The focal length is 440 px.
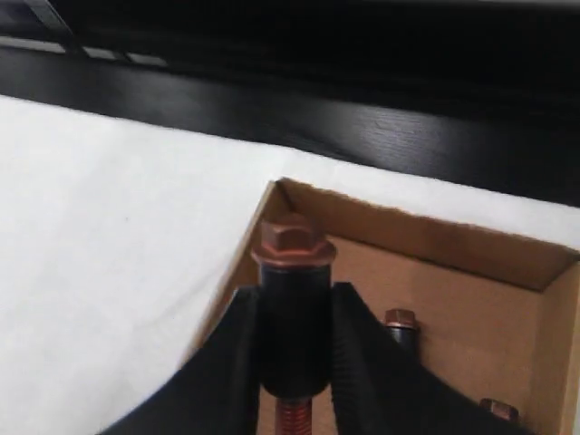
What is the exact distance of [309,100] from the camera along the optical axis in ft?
0.971

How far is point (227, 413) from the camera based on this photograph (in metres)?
0.076

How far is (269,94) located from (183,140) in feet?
0.216

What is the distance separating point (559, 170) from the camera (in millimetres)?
244

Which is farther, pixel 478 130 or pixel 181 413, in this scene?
pixel 478 130

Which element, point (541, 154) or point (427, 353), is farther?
point (541, 154)

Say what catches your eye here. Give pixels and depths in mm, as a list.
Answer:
- cardboard box (471, 263): 219 mm

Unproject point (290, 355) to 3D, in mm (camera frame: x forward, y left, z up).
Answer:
(106, 0, -38)

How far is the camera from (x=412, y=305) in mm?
220

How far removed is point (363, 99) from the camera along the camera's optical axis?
0.949 ft

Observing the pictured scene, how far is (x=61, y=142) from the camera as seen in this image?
12.05 inches

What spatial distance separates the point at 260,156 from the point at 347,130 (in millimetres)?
57

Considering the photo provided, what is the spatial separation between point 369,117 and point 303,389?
8.05 inches

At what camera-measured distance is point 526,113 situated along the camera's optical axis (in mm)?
265

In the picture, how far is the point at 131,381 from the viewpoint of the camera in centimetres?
21.6

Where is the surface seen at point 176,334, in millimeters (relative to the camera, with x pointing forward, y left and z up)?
(228, 60, -70)

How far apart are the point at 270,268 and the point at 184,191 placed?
0.178 m

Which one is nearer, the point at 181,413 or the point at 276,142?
the point at 181,413
